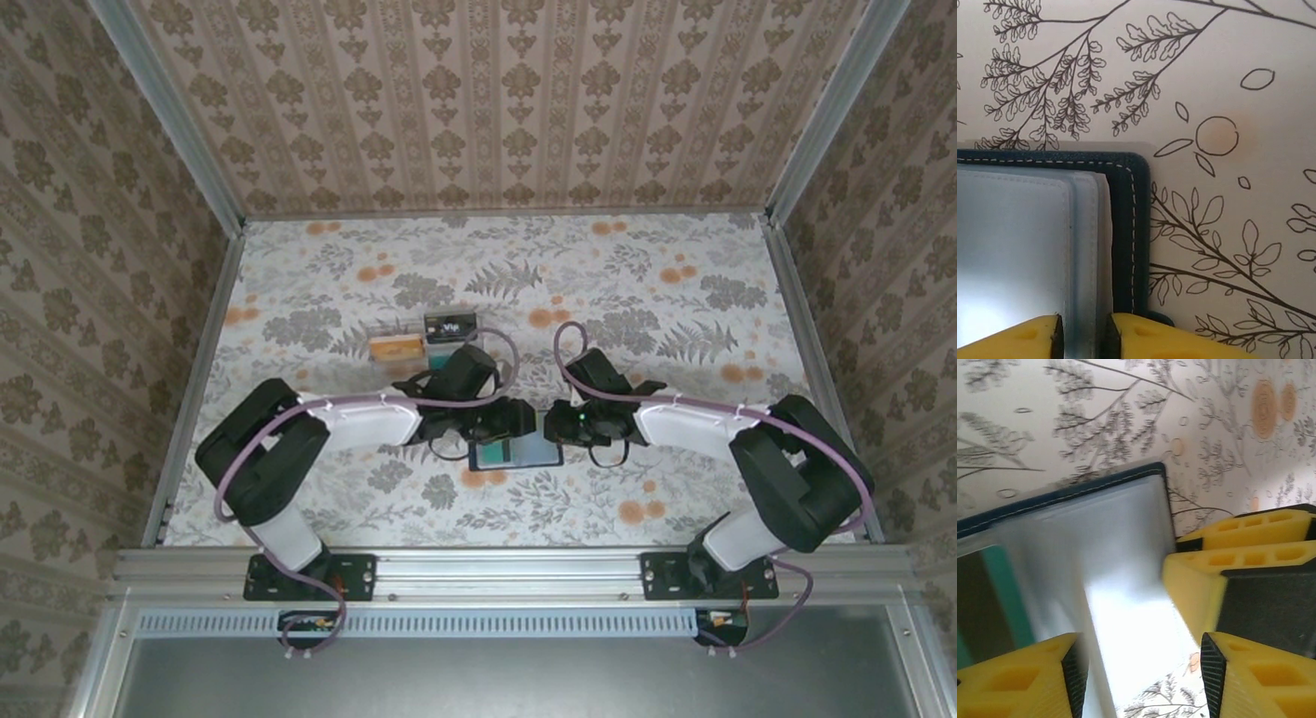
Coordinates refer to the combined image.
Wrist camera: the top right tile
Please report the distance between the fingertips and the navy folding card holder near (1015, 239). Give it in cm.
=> 3.0 centimetres
